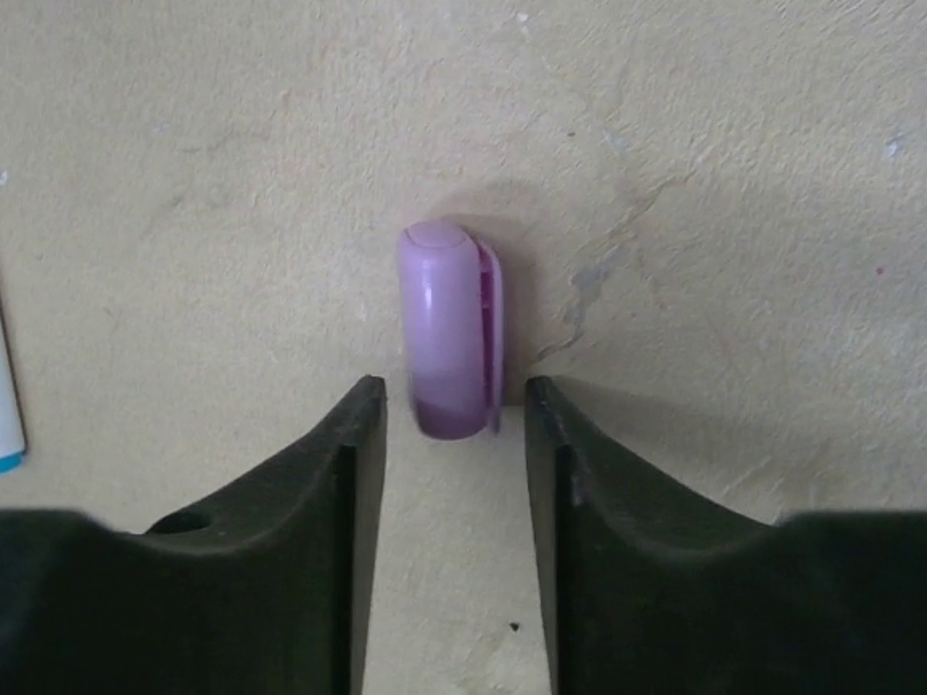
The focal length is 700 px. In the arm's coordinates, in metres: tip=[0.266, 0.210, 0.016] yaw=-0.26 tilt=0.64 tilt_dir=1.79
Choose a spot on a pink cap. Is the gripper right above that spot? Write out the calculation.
Pink cap: at (448, 264)
Where the gripper would land: (456, 392)
Offset right in the picture ≈ 0.003 m
Offset up in the picture ≈ 0.031 m
Picture right, in the arm's axes = (cos(yaw), sin(yaw)) = (cos(-0.26), sin(-0.26)) = (0.966, -0.257)
Picture up, in the arm's axes = (-sin(yaw), cos(yaw)) = (0.257, 0.966)
Move = offset right × picture right + offset up × picture up = 0.003 × (0.966, -0.257) + 0.031 × (0.257, 0.966) = (0.011, 0.029) m
Goal = tip + move = (0.266, 0.210) + (0.011, 0.029) = (0.277, 0.239) m
Distance to move = √(0.011² + 0.029²) = 0.031 m
Lined up (within 0.02 m)? 0.031 ≥ 0.02, so no
